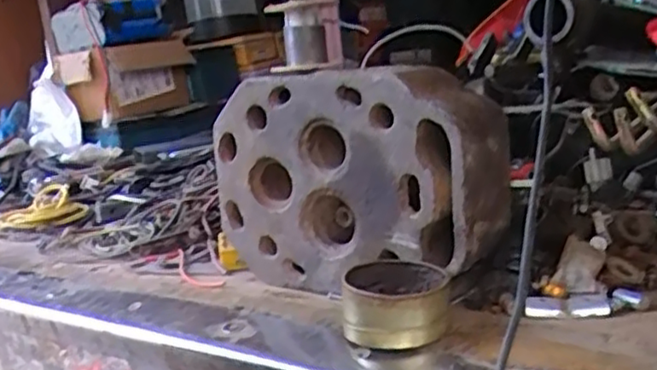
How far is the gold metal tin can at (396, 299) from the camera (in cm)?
41.8
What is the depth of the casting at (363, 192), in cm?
50.4
